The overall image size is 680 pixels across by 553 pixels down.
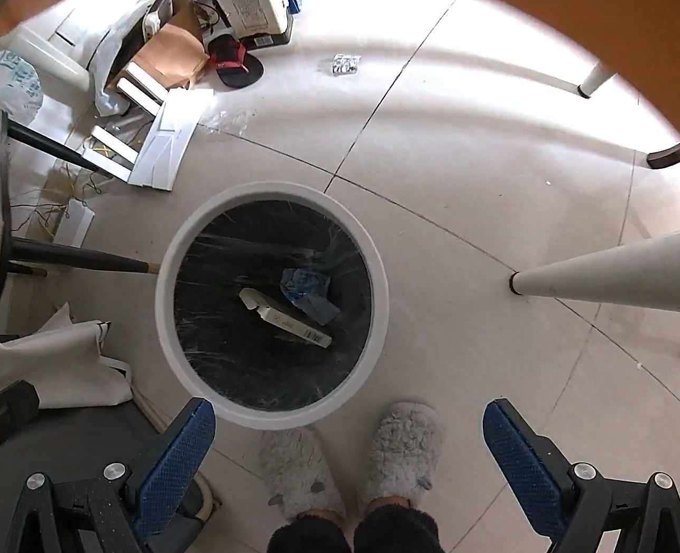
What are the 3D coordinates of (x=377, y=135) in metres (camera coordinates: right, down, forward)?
(0.068, -0.267, 0.568)

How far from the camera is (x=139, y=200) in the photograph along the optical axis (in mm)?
633

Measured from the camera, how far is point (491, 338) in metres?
0.50

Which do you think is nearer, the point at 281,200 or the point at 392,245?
the point at 281,200

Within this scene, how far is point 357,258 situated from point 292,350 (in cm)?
20.9

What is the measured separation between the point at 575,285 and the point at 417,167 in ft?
1.15

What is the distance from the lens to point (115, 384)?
0.53 meters

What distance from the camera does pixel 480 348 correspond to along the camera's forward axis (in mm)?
506

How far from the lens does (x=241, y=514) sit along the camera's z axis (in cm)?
53.7

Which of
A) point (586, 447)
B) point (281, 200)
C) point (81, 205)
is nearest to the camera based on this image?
point (281, 200)

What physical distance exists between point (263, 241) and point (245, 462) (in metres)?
0.44

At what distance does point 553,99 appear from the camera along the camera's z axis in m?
0.52

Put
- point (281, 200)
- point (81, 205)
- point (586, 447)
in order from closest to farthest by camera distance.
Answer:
point (281, 200) → point (586, 447) → point (81, 205)

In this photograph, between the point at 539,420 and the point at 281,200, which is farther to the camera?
the point at 539,420

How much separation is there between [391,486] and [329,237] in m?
0.40

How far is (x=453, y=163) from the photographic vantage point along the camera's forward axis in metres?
0.54

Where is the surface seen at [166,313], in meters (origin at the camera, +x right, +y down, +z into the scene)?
(-0.195, 0.038, 0.323)

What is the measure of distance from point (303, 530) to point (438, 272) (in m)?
0.47

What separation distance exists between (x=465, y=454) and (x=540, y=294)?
321 mm

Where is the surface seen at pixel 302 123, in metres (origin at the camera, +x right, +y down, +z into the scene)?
(-0.076, -0.307, 0.592)

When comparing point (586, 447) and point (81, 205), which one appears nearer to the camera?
point (586, 447)

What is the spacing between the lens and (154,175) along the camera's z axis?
0.60 metres

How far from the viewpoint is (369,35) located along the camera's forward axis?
0.59 m
